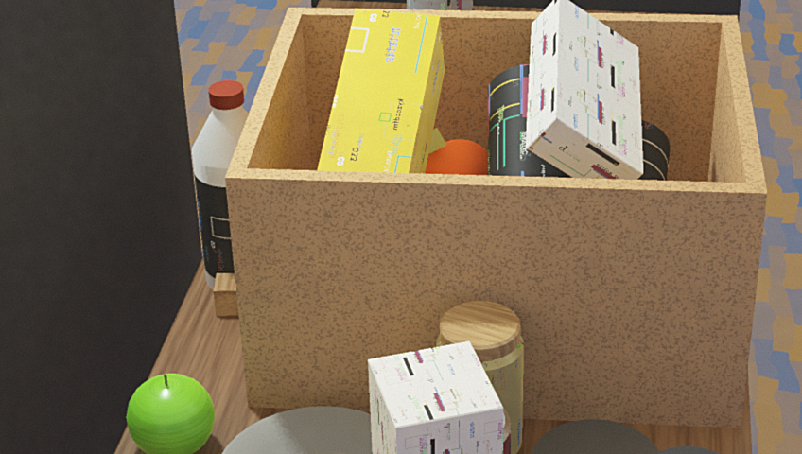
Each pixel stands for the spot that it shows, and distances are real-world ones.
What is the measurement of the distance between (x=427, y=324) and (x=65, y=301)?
58.9 centimetres

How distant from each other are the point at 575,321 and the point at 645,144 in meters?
0.21

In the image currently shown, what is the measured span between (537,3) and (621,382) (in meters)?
0.79

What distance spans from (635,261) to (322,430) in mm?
283

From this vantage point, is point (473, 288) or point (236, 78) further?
point (236, 78)

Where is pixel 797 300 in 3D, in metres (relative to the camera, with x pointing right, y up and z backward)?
(0.752, -0.139, -3.058)

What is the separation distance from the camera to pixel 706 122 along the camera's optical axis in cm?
146.7

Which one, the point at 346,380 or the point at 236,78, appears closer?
the point at 346,380

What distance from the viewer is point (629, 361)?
126.6 cm

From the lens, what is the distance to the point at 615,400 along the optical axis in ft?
4.23

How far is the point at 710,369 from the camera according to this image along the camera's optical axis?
1.26 metres

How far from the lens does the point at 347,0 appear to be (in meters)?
1.99

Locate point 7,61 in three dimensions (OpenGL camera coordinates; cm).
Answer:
(-37.1, 15.6, -152.1)

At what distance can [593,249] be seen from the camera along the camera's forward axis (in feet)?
3.98

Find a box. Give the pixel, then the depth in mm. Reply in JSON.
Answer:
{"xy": [386, 95], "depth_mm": 1290}

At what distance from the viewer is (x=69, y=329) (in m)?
1.74

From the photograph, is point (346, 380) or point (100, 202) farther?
point (100, 202)

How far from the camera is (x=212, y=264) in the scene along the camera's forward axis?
4.775ft
